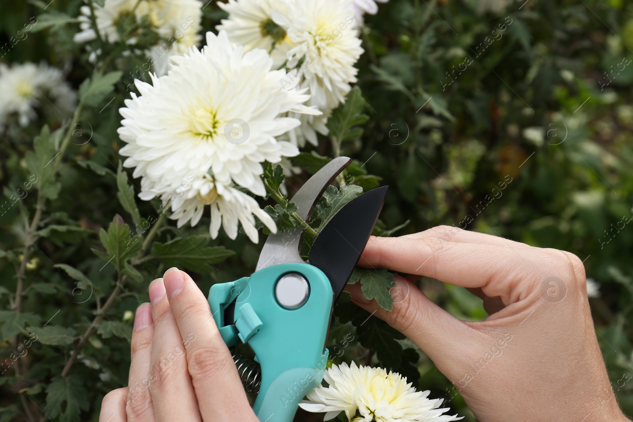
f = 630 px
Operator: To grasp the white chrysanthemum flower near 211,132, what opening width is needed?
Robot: 0.073 m
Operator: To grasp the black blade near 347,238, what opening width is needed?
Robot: 0.019 m
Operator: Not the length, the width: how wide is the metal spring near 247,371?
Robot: 0.010 m
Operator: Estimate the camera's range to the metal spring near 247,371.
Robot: 0.280 m
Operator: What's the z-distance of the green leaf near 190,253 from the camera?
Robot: 0.312 m
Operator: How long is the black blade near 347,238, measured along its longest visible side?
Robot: 0.053 m
